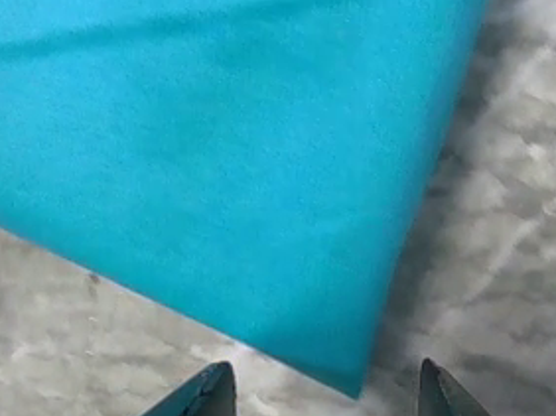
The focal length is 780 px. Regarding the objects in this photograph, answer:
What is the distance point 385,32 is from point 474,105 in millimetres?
25

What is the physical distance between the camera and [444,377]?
0.13m

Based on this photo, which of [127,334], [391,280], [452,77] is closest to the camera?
[452,77]

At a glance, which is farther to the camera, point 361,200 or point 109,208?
point 109,208

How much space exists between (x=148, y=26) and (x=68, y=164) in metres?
0.03

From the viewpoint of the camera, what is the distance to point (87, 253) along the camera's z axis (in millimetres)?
166

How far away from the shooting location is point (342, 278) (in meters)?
0.14

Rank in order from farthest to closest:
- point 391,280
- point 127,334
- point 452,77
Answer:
point 127,334 > point 391,280 > point 452,77

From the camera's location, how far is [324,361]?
0.15 metres

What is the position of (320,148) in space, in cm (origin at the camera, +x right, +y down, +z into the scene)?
(0.7, -1.0, 13.5)

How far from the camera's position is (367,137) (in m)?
0.13

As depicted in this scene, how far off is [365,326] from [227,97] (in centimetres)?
4.8

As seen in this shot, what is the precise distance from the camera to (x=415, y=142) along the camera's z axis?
5.13 inches

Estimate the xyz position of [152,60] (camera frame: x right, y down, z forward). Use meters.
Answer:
(-0.022, -0.026, 0.145)

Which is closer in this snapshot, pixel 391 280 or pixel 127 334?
pixel 391 280

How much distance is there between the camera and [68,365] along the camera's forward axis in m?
0.20

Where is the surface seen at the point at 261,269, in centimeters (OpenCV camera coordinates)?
(-0.3, 1.2, 14.6)

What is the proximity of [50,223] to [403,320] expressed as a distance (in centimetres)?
7.6

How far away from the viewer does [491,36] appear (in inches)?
5.33

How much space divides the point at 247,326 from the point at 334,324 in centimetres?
1.8

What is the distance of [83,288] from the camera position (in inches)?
7.49
